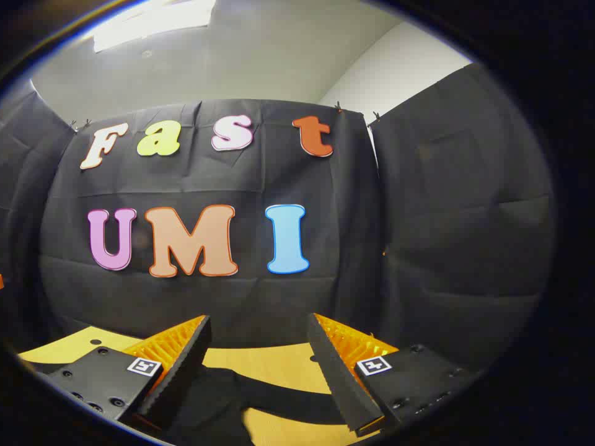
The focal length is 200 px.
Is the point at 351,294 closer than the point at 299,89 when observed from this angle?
Yes

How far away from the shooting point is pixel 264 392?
0.344m

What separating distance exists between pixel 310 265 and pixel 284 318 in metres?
0.259

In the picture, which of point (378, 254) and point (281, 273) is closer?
point (281, 273)

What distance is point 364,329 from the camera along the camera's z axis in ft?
2.759

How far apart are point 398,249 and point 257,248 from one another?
2.124ft

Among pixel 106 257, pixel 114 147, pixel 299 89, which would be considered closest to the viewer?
pixel 106 257

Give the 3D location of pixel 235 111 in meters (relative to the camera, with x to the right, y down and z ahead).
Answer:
(-0.272, -0.653, 0.867)

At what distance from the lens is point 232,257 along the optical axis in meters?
0.723

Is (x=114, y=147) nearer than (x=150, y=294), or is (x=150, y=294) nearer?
(x=150, y=294)

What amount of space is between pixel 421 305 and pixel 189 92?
238.9 centimetres

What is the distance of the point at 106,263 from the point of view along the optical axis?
56.3cm

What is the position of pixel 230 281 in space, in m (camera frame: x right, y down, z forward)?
(-0.246, 0.246, 0.702)

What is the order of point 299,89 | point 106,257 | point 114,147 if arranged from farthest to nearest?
point 299,89 → point 114,147 → point 106,257

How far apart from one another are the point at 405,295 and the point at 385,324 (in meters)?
0.215

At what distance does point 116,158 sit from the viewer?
668mm

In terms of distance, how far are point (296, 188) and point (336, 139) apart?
401 mm

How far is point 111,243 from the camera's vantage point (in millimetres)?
592

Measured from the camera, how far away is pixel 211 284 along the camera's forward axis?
68.1 cm

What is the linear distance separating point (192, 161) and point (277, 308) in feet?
2.585

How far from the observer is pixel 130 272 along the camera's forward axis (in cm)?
59.1

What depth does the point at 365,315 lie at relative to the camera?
849mm

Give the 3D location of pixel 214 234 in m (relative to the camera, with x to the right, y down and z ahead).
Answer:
(-0.310, 0.045, 0.720)
